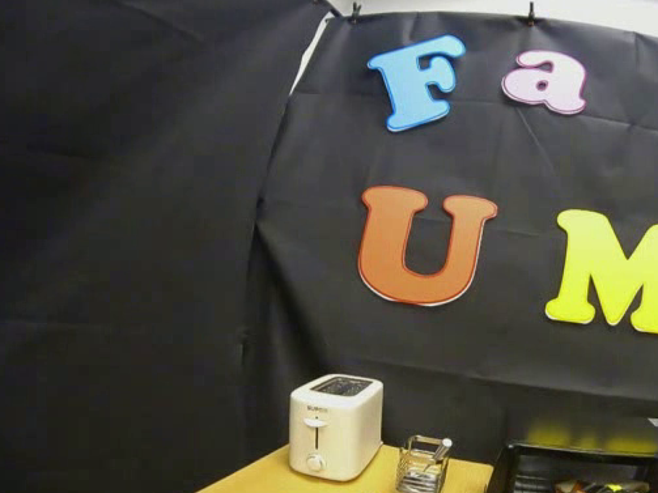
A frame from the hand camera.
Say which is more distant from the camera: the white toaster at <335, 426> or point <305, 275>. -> point <305, 275>
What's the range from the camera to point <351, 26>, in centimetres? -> 118.1
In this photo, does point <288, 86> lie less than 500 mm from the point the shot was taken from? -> no
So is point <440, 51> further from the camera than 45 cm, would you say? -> yes
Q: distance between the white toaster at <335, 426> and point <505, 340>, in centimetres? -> 42.9
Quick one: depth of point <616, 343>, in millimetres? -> 685
